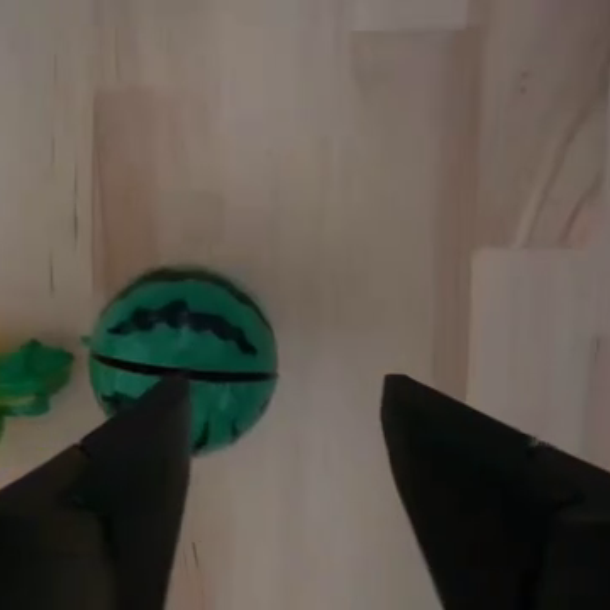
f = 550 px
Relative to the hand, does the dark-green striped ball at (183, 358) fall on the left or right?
left

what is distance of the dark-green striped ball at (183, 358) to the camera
approximately 5.7 inches

